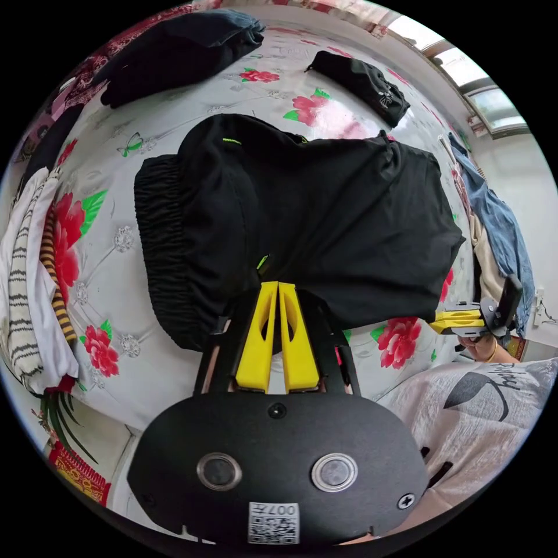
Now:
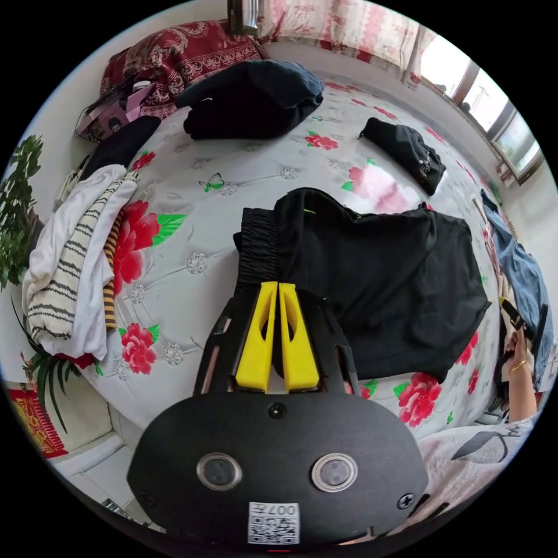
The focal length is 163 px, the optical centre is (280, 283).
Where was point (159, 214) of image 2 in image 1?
[83, 199]
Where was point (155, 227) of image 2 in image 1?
[81, 215]
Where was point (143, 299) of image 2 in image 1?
[87, 297]
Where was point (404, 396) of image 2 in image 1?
[383, 339]
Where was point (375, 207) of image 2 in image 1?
[326, 135]
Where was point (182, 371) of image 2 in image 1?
[146, 362]
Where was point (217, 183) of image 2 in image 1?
[136, 144]
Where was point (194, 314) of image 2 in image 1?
[134, 297]
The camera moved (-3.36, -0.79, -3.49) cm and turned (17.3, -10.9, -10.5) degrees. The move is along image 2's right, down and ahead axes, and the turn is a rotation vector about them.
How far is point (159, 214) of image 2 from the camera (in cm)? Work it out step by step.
Same point in image 1: (83, 199)
Lens distortion: too large to triangulate
Depth ≈ 25.6 cm
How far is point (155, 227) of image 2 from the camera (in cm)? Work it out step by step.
Same point in image 1: (81, 215)
Lens distortion: too large to triangulate
Depth ≈ 24.9 cm
